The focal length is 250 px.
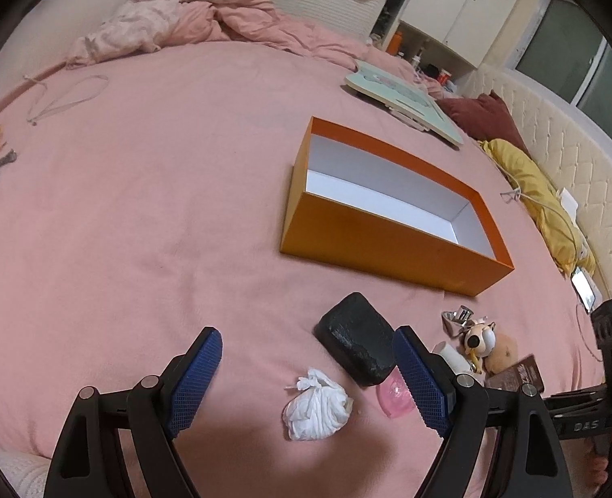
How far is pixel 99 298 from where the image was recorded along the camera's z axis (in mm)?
128

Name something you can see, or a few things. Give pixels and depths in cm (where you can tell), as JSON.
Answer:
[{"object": "orange box", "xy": [388, 238], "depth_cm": 18.2}, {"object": "black block", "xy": [356, 343], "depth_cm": 14.9}, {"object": "yellow pillow", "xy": [529, 181]}, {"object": "cord", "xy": [64, 101]}, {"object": "crumpled white tissue", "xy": [315, 404], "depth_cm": 11.6}, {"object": "pale green board", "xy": [404, 101], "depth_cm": 61.2}]

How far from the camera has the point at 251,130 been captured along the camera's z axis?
0.30m

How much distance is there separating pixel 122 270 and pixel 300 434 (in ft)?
0.53

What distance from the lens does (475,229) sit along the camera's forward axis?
0.905 feet

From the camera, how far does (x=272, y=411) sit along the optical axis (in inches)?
4.98

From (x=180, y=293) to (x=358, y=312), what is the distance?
0.402ft

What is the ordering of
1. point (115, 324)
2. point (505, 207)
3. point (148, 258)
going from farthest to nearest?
point (505, 207) > point (148, 258) > point (115, 324)

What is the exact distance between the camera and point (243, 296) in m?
0.17

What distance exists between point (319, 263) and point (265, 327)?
0.238 feet

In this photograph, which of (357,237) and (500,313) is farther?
(500,313)

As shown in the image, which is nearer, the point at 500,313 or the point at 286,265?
the point at 286,265

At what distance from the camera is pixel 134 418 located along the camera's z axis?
0.05m

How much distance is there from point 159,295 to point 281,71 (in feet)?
2.11

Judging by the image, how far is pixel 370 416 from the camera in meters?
0.14

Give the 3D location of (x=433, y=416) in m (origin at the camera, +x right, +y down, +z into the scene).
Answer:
(0.043, 0.055, 0.061)

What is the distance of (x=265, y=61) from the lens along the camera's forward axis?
58.3cm

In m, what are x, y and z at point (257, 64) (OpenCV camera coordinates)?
(-0.132, -0.508, 0.540)
